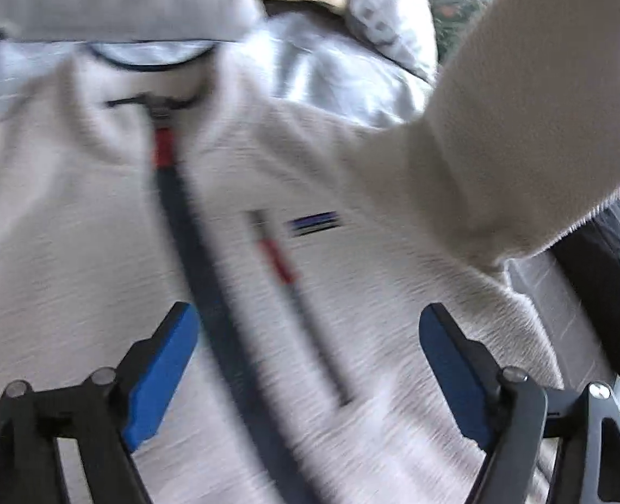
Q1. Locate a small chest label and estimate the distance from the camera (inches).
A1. (314, 223), 10 inches

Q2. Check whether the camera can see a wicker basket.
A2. No.

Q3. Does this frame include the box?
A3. No.

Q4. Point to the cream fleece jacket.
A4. (49, 231)

